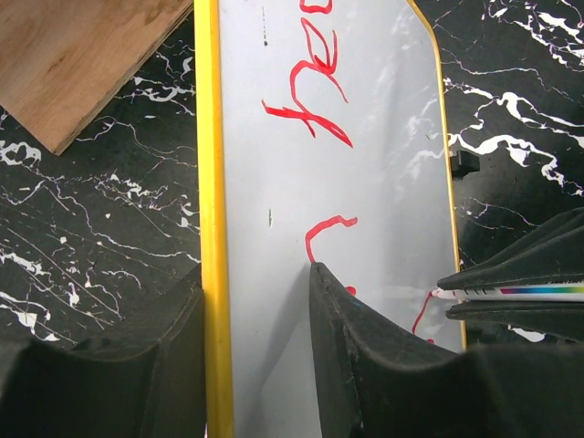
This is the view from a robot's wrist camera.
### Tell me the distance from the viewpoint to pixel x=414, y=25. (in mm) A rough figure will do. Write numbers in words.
Two hundred ninety millimetres

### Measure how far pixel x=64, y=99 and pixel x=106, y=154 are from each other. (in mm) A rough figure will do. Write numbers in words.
Sixty-five millimetres

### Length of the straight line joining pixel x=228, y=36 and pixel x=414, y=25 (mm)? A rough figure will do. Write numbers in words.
Two hundred fourteen millimetres

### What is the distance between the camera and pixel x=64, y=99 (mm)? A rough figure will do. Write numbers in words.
Three hundred sixty-one millimetres

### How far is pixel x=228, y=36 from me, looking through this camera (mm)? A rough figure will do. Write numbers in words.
One hundred twenty-five millimetres

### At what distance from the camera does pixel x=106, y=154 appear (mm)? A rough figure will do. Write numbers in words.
Three hundred sixty-six millimetres

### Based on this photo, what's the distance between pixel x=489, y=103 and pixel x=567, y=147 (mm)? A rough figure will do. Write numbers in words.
Seventy-seven millimetres

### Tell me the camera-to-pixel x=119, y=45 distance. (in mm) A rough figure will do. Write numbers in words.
Three hundred sixty-six millimetres

